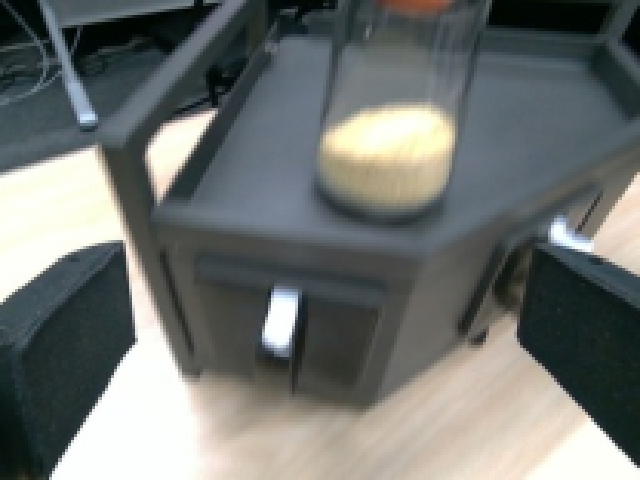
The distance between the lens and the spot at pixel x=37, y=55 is 236.4 centimeters.
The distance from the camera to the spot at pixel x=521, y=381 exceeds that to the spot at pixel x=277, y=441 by 4.4 centimeters.
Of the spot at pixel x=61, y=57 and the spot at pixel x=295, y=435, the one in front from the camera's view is the spot at pixel x=295, y=435.
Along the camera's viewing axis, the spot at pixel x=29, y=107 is 207.6 centimeters out.
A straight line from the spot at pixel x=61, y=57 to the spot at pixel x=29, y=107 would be 30.3 centimeters long.
